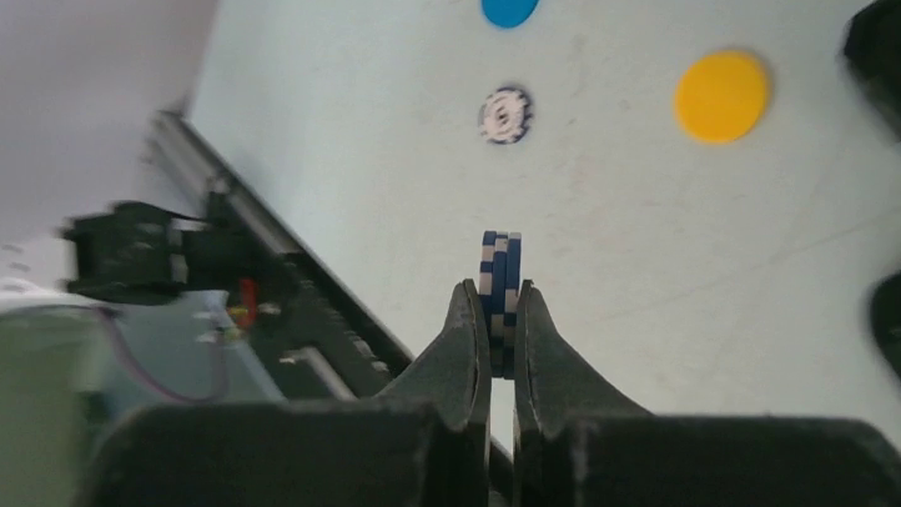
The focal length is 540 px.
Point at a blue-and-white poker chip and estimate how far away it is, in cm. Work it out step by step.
Pixel: (507, 106)
Opposite edges: (505, 88), (505, 144)
Size in the image = 144 - 88 = 56 px
True size ~ 4.0 cm
Distance = focal length * true size / size in the image = 540 * 4.0 / 56 = 38.6 cm
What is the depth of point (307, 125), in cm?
52.4
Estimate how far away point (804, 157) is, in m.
0.271
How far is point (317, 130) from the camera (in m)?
0.514
